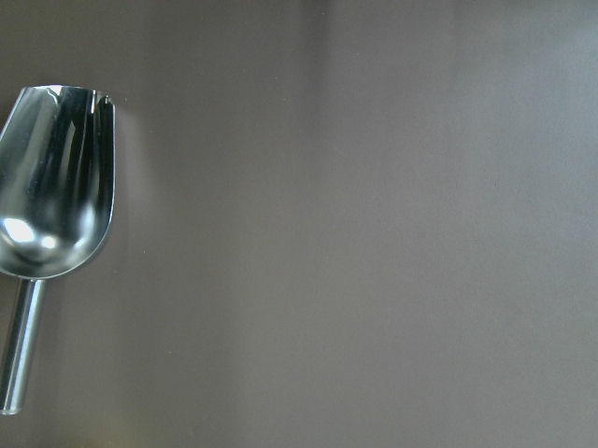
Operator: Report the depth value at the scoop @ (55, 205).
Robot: 0.318 meters
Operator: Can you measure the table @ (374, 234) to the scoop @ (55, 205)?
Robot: 0.243 meters
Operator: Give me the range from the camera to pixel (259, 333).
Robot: 0.351 meters
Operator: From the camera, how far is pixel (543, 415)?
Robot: 0.361 meters
